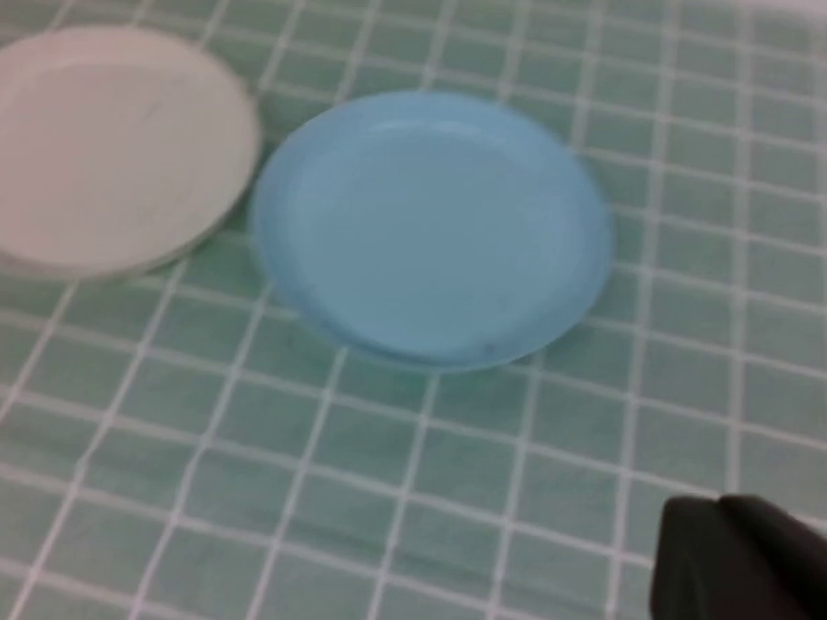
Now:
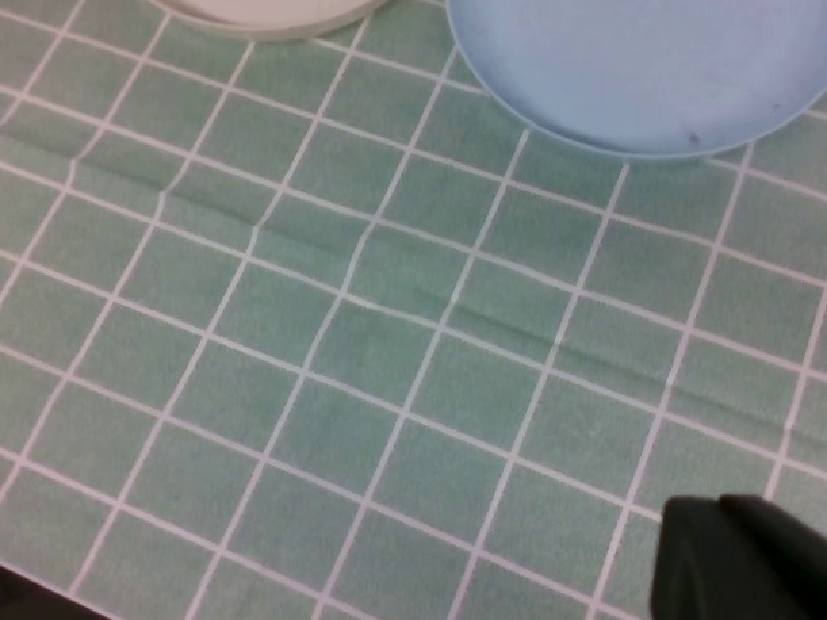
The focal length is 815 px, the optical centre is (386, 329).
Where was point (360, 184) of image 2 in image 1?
[188, 409]
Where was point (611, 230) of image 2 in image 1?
[428, 436]
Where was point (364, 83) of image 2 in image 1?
[189, 314]
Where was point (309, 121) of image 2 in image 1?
[133, 352]
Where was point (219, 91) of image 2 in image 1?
[41, 331]
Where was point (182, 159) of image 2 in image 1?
[2, 398]
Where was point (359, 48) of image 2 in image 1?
[180, 283]
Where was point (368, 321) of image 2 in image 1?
[201, 547]
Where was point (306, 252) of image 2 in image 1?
[134, 481]
